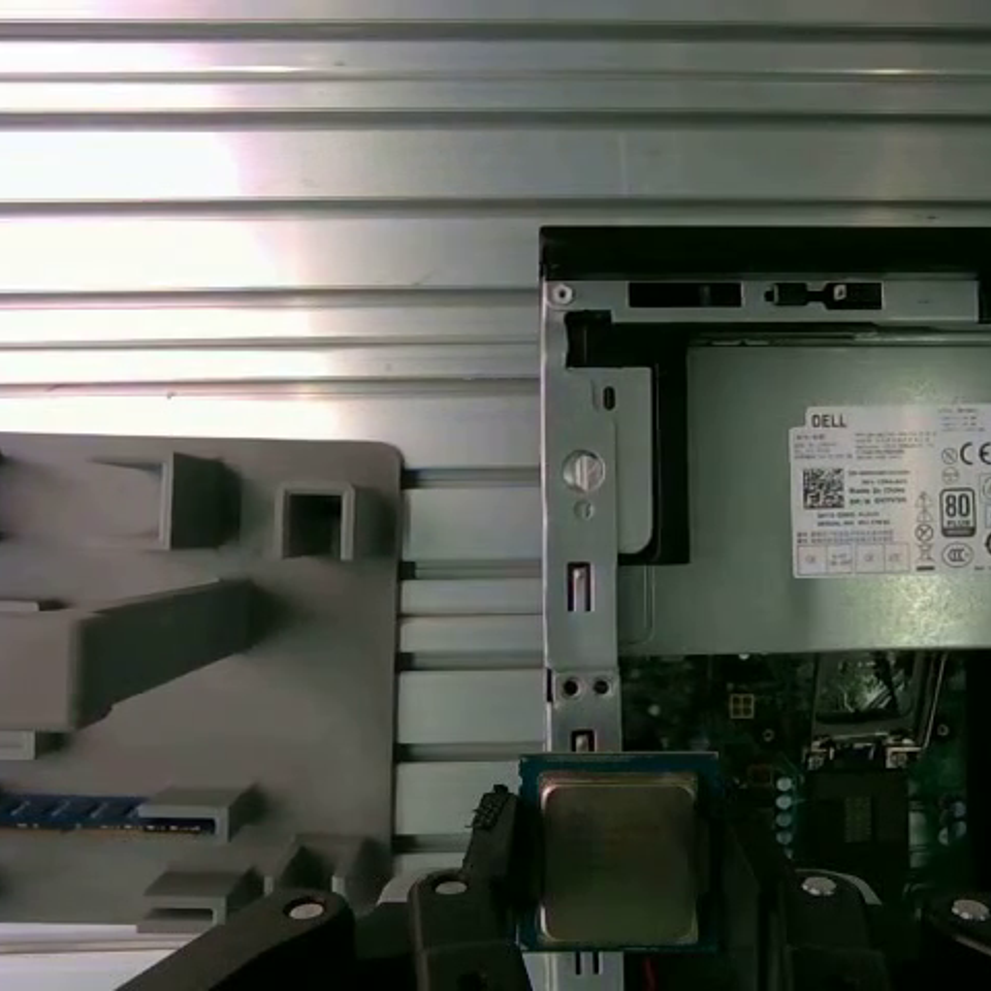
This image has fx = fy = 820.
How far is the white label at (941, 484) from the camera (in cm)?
20.4
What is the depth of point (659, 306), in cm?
19.3
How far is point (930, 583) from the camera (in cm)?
20.3
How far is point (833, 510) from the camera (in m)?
0.203
